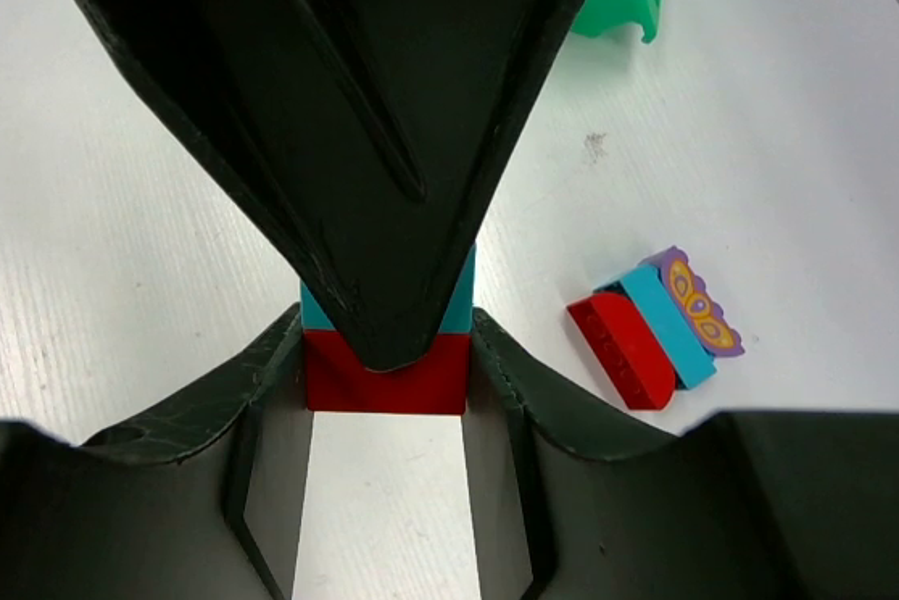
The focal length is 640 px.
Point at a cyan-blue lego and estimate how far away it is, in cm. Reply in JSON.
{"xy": [693, 365], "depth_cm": 30.9}
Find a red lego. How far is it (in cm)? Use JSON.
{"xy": [429, 386], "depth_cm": 12.1}
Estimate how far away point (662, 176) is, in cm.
37.1
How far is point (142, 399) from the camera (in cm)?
30.4
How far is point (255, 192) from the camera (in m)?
0.095
